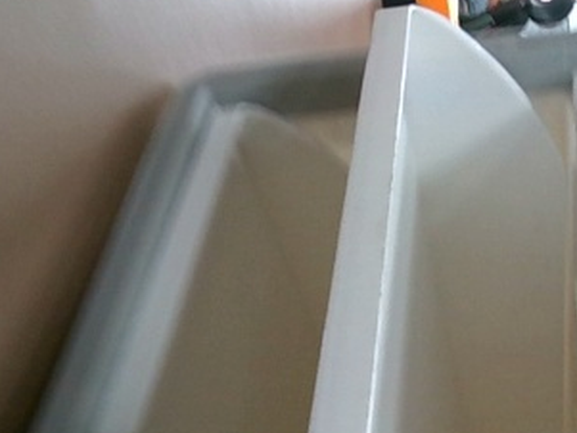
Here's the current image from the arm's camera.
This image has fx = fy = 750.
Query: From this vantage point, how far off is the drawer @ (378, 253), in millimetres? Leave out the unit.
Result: 197
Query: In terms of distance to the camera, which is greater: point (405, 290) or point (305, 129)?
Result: point (305, 129)
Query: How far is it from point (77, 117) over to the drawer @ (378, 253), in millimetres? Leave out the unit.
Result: 98
